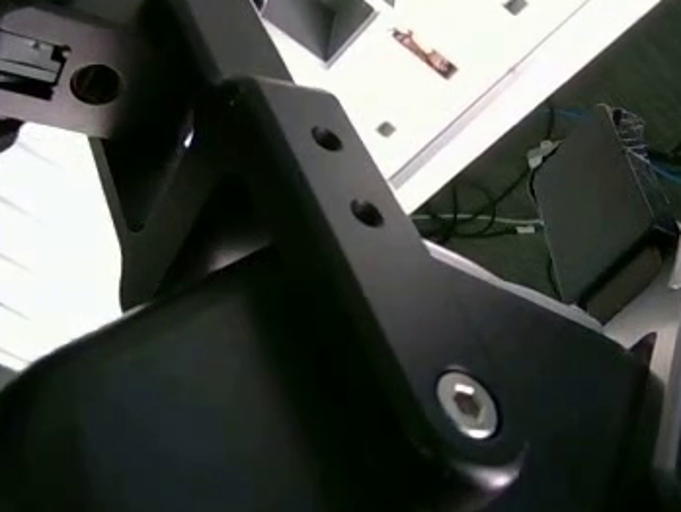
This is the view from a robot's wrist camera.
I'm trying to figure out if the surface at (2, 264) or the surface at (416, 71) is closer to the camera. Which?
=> the surface at (416, 71)
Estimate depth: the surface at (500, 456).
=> 6.8 cm
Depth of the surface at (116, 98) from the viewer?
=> 11.3 cm
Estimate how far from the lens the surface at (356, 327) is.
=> 7.3 cm
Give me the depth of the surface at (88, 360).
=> 6.6 cm
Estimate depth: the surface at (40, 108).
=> 11.3 cm
